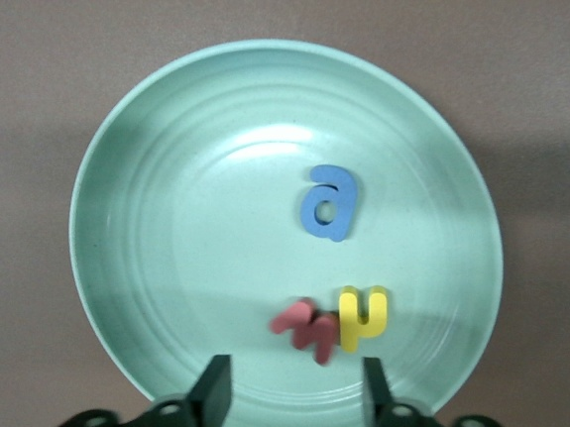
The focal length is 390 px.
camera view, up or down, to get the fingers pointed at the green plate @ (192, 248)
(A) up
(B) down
A
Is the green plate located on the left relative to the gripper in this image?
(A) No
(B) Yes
B
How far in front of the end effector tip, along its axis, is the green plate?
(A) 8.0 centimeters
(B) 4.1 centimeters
B
